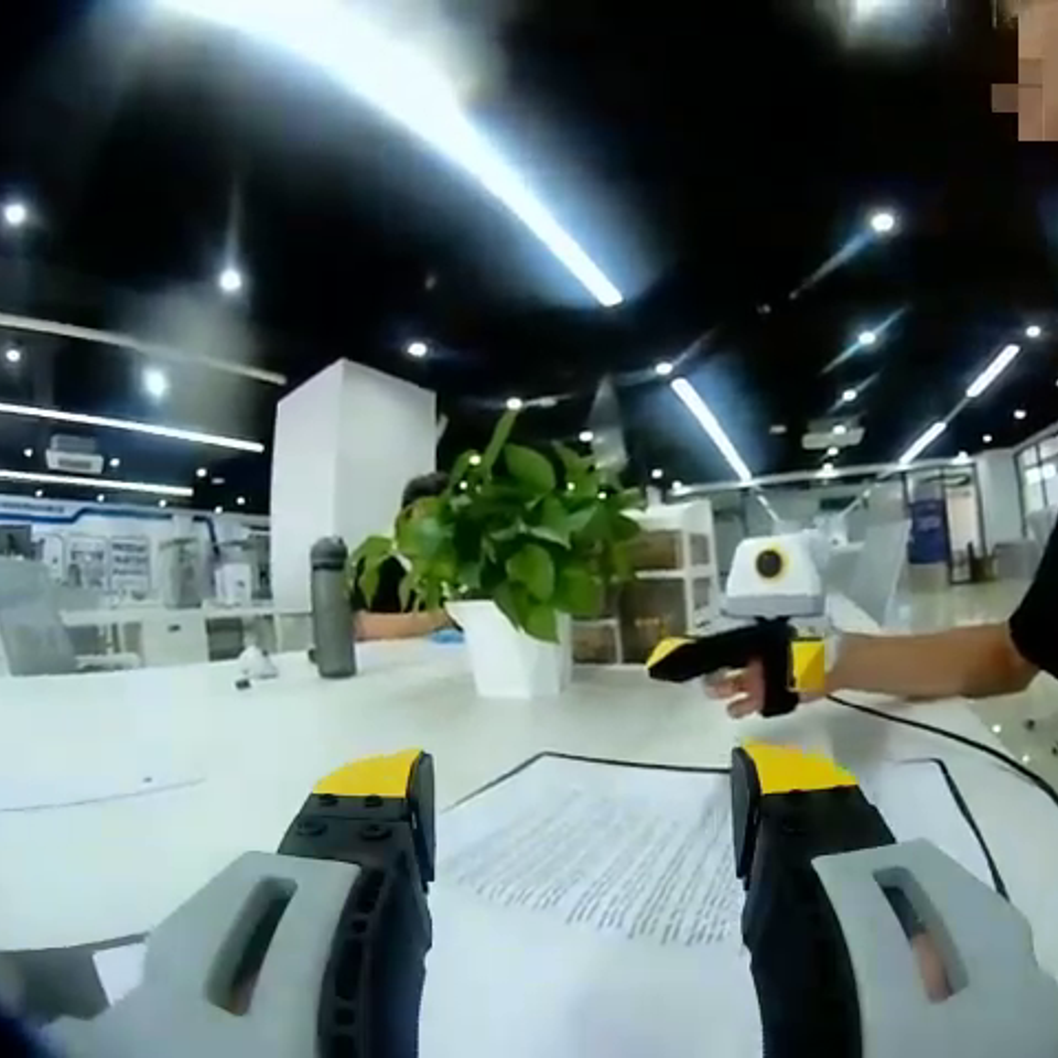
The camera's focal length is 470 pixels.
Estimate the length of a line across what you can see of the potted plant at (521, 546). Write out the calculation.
Physical size: about 26.9 cm
Edges: (457, 621), (594, 463)
Size in pixels = sqrt((594 - 457)^2 + (621 - 463)^2) = 209 px
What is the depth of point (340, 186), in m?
1.697
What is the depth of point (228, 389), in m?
3.273
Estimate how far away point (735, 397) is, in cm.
447.0
